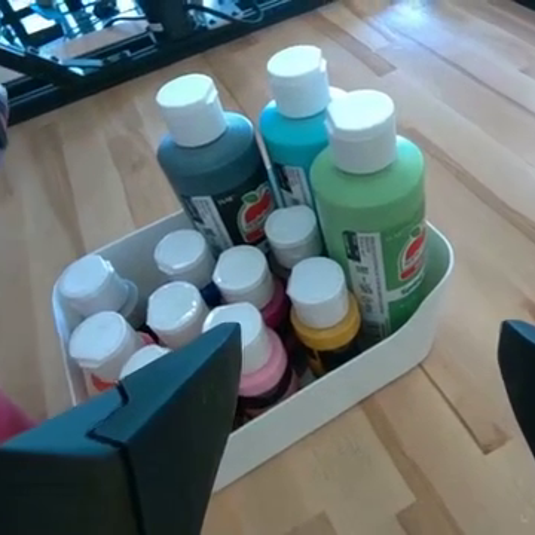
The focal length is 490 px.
To stop the cap located at x=187, y=97 from being pushed sideways into the green bottle located at x=366, y=173, which side of the cap located at x=187, y=97 should a stopper go on, left or right, as the camera sees it? Return JSON. Answer: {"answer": "right"}
Sliding the cap located at x=187, y=97 straight sideways in the image until it meets the green bottle located at x=366, y=173, which direction would it travel: right or left? Return JSON. Answer: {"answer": "right"}
